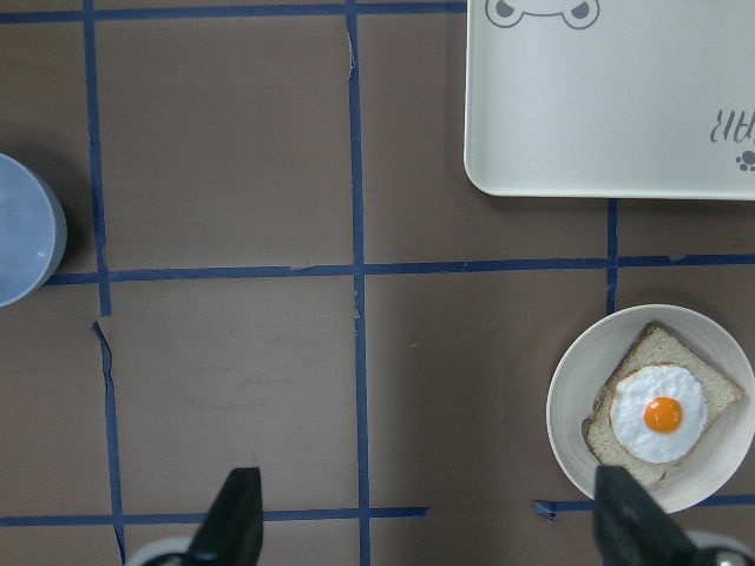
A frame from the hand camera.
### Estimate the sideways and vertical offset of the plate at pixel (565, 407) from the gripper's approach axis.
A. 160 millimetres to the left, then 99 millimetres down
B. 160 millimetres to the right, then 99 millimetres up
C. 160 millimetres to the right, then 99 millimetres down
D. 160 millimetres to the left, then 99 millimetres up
C

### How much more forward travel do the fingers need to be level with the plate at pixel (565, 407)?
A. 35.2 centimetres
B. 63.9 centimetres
A

